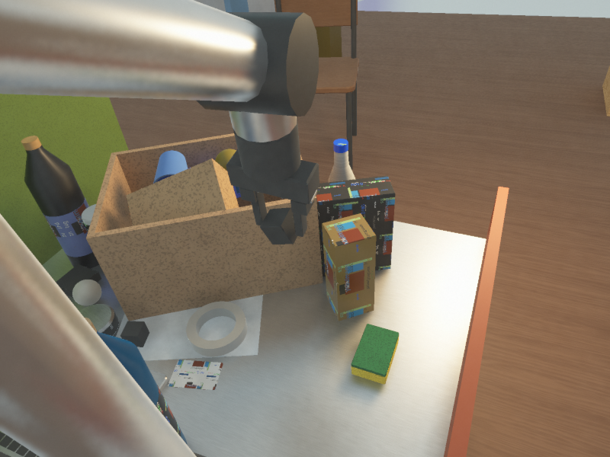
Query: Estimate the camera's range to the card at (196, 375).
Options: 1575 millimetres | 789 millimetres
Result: 789 millimetres
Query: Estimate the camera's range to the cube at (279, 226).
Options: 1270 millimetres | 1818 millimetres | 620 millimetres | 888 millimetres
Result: 620 millimetres
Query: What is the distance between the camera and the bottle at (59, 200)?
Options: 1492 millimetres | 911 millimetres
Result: 911 millimetres
